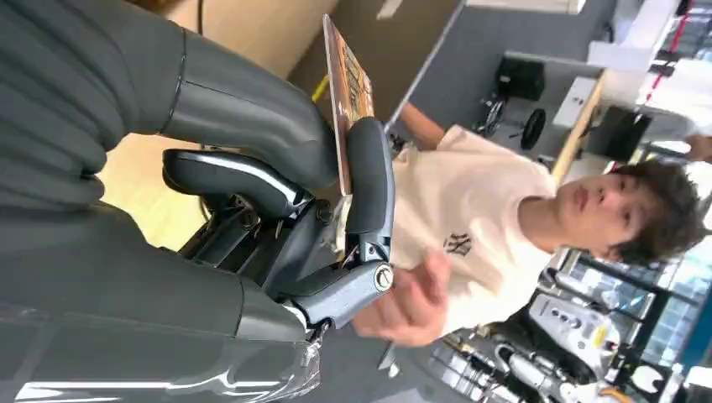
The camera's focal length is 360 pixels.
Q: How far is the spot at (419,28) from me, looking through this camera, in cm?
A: 36.0 centimetres.
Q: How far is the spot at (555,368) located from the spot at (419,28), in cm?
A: 180.1 centimetres.
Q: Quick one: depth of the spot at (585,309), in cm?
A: 175.6 centimetres.
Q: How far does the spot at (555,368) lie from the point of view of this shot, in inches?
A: 65.0 inches.
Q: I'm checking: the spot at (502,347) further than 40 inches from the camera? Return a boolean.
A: True
